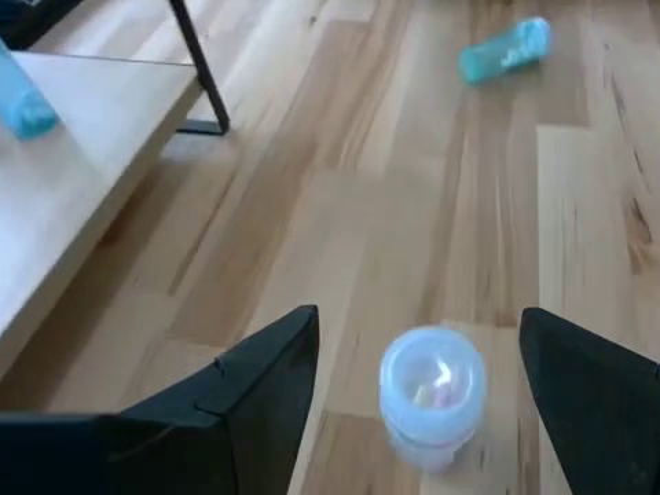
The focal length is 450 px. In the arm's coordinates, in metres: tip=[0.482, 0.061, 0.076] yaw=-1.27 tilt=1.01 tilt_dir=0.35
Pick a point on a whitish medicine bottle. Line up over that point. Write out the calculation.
Whitish medicine bottle: at (432, 392)
Where the gripper would land: (428, 375)
Gap right in the image ≈ 0.001 m
Gap up in the image ≈ -0.004 m
Image right, in the arm's axes = (cos(yaw), sin(yaw)) = (cos(-1.27), sin(-1.27)) = (0.296, -0.955)
Image up, in the arm's axes = (-sin(yaw), cos(yaw)) = (0.955, 0.296)
Move = gap right × image right + gap up × image up = 0.001 × (0.296, -0.955) + (-0.004) × (0.955, 0.296) = (-0.004, -0.002) m
Target = tip + move = (0.482, 0.061) + (-0.004, -0.002) = (0.478, 0.059) m
Distance to move = √((-0.004)² + (-0.002)²) = 0.004 m
Lined up before moving (within 0.02 m)? 0.004 < 0.02, so yes
